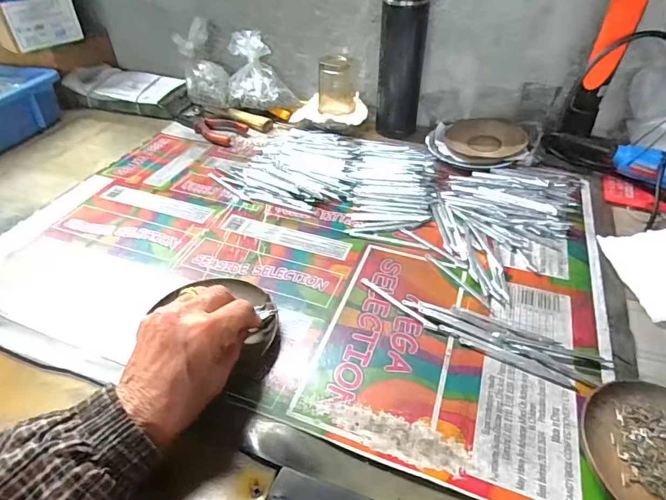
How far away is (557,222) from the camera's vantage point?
0.484 metres

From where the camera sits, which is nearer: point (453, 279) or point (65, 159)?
point (453, 279)

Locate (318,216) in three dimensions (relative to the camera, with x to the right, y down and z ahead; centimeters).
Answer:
(-1.8, -4.1, 51.1)

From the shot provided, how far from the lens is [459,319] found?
386 millimetres

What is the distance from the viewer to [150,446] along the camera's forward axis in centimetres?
25.9

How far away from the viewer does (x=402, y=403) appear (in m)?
0.330

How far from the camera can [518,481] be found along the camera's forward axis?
0.287 metres

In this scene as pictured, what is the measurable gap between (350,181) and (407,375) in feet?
0.894

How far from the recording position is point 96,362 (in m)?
0.353

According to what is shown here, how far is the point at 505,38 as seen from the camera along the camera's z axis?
1.912ft

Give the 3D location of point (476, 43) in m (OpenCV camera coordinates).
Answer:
(0.205, -0.294, 0.603)

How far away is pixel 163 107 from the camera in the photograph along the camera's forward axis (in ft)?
2.289

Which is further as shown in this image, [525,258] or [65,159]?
[65,159]

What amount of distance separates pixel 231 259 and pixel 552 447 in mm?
334

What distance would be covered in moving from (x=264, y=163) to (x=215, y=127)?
14.0cm

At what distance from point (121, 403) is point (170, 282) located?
181 mm

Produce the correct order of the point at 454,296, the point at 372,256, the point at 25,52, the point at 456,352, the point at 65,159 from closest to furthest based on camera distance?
1. the point at 456,352
2. the point at 454,296
3. the point at 372,256
4. the point at 65,159
5. the point at 25,52

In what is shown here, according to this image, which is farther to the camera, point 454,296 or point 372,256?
point 372,256

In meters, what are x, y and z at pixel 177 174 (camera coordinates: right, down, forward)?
(-0.215, -0.105, 0.584)

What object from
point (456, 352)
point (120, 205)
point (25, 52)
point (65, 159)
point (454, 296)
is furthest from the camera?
point (25, 52)

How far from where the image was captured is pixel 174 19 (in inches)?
28.77

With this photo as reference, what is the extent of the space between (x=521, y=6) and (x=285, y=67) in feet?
1.197

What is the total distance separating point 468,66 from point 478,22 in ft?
0.194
